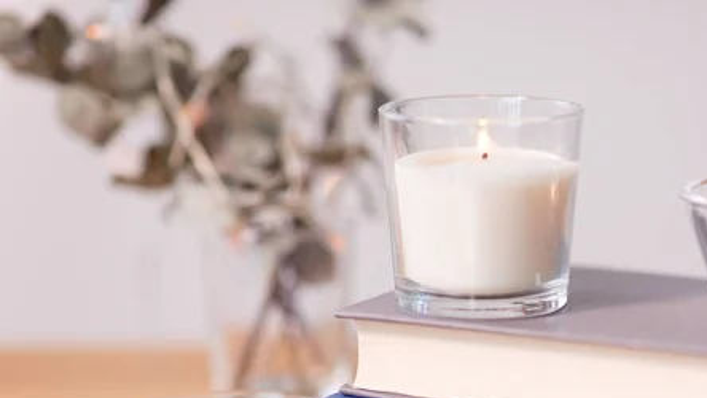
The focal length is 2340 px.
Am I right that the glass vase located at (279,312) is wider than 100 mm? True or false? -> False.
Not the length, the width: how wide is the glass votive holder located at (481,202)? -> 68 mm.
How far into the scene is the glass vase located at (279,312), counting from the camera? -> 1175 mm.
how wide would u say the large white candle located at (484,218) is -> 63 mm.
